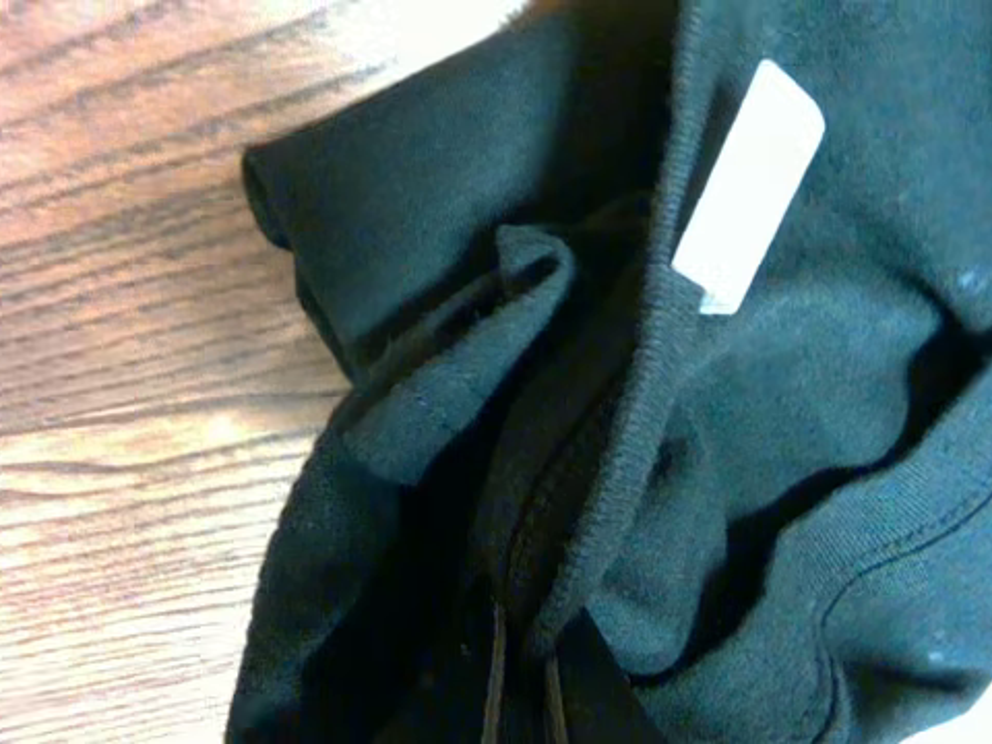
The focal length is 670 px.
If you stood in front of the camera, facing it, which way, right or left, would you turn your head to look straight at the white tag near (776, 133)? left
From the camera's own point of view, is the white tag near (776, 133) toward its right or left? right
